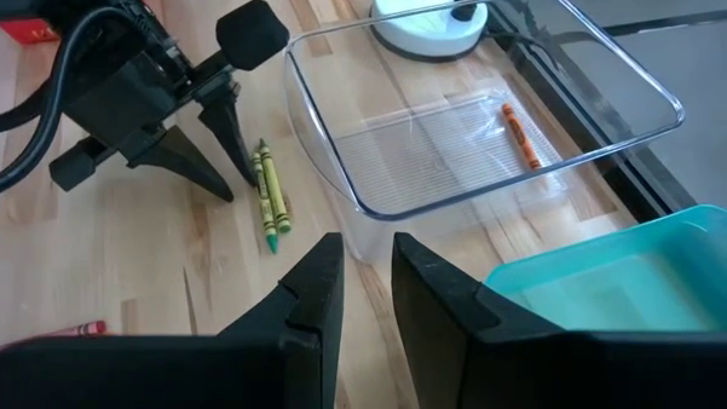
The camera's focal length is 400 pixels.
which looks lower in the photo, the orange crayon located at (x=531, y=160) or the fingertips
the fingertips
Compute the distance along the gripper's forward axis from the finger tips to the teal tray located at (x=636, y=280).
15.5 cm
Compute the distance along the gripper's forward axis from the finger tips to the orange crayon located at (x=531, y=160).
24.2 cm
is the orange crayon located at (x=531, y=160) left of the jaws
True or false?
false
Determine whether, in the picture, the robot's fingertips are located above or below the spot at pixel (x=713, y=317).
above
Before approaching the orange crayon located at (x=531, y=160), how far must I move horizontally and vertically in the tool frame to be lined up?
right by 16.3 cm, down by 4.4 cm
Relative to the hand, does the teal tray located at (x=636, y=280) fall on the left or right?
right
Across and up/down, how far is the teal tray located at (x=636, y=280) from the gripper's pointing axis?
right by 21.5 cm, down by 11.2 cm
